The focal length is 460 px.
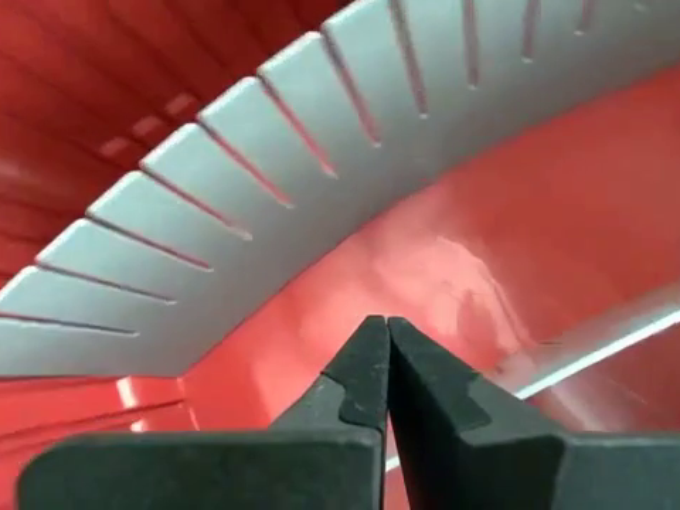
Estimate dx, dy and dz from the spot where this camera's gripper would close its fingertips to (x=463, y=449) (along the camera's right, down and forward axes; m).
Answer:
(0.004, 0.005, -0.054)

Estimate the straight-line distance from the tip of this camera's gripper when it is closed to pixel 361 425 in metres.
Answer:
0.051

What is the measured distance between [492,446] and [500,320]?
7.75 inches

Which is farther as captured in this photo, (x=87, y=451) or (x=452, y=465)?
(x=452, y=465)

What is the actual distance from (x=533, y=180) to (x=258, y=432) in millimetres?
230

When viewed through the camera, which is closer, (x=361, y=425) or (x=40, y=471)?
(x=40, y=471)

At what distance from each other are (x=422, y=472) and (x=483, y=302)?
0.174m

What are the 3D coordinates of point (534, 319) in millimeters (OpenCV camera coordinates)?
(98, 32, 229)

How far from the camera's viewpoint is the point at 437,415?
65 mm

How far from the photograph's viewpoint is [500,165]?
0.238 m

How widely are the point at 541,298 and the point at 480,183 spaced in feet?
0.217

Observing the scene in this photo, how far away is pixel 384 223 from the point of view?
0.829 ft

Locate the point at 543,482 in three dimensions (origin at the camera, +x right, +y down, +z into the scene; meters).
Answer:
(0.017, 0.019, 0.038)

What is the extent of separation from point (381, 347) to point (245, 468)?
53mm

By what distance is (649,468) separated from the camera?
3.5cm

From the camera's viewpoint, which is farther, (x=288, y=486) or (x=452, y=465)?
(x=452, y=465)

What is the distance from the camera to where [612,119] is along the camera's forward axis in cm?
22.6

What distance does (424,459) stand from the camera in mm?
72

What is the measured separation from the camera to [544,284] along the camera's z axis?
0.229m

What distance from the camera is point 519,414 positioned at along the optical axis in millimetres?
61

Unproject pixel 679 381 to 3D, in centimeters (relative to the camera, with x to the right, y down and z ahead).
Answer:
(14.6, 5.5, 19.5)

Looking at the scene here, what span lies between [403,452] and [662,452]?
2.28 inches

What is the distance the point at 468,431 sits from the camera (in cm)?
5.7
